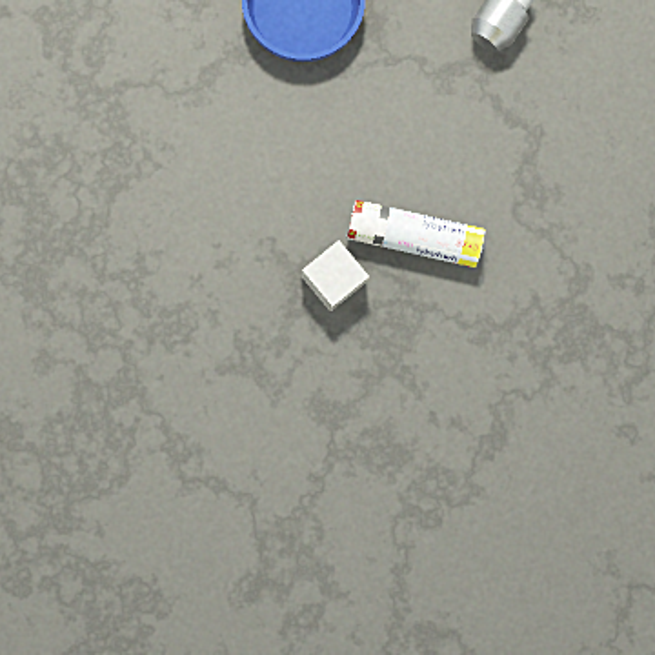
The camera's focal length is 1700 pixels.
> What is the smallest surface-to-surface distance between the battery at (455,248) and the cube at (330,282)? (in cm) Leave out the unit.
0.6
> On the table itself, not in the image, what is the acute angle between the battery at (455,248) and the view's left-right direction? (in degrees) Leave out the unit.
13
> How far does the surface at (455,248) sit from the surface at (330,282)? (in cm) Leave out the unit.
6.9
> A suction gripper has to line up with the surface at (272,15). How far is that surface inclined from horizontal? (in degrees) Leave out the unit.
0
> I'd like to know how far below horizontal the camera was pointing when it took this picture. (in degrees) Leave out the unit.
83
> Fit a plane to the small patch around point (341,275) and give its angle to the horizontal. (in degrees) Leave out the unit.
0
